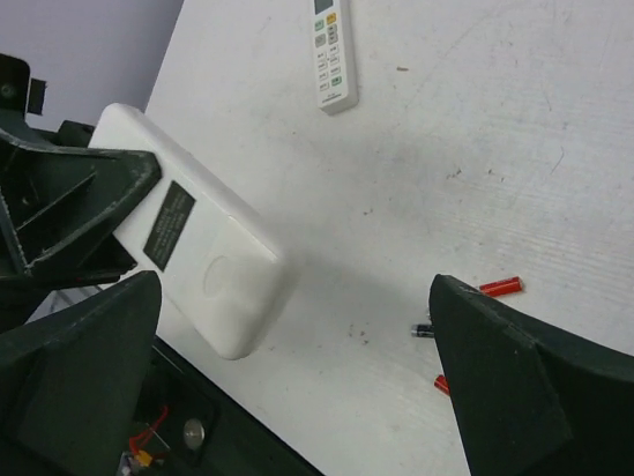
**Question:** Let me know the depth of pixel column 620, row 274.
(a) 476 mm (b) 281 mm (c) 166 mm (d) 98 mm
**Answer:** b

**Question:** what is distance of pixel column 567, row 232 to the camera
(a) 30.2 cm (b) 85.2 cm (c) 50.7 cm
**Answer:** a

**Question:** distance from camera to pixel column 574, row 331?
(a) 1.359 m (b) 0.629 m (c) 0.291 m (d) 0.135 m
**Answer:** c

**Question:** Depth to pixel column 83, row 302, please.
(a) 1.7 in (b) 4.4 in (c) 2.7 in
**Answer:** b

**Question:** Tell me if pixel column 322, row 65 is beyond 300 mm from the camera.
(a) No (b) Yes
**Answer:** b

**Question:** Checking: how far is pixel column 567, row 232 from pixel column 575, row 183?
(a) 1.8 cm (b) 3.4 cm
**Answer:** b

